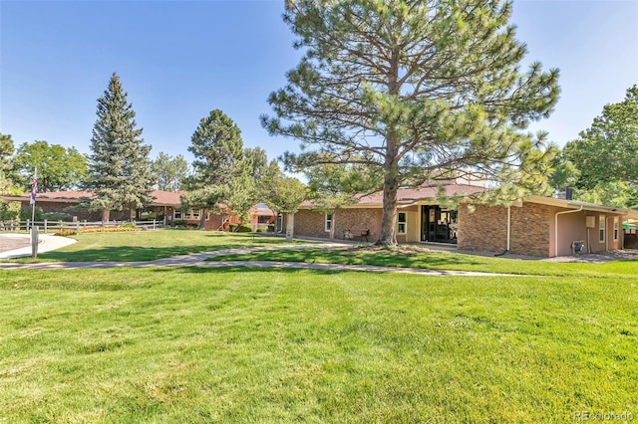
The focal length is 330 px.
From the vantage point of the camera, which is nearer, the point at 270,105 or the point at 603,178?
the point at 270,105

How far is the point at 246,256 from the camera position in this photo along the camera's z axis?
38.4 ft

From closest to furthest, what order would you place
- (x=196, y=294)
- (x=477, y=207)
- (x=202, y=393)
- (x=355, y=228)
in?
(x=202, y=393), (x=196, y=294), (x=477, y=207), (x=355, y=228)

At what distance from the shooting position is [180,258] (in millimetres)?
11383

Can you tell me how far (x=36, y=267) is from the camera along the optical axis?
9.05 m

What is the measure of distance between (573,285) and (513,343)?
384 cm

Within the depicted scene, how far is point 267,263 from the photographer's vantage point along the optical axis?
1017 centimetres

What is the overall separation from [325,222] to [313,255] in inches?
448

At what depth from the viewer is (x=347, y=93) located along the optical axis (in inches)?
512

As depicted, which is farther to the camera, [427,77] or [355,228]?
[355,228]

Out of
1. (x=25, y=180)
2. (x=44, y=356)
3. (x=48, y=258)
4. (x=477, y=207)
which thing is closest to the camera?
(x=44, y=356)

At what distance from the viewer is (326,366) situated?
3.13 m

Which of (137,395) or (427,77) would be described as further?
(427,77)

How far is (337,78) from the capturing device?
1282cm

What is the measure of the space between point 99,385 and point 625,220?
102 feet

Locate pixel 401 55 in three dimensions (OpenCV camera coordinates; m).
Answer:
(2.87, -5.48, 11.70)

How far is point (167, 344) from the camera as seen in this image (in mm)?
3799

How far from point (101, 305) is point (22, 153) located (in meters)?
52.6

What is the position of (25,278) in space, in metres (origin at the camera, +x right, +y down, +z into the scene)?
(-6.68, 1.51, 7.62)

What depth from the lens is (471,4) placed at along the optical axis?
1037 cm

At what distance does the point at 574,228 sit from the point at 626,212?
4.05m

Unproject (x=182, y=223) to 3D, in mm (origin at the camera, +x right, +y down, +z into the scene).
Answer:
(-14175, 1194, 34875)

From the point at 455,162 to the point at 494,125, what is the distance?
1.71 metres
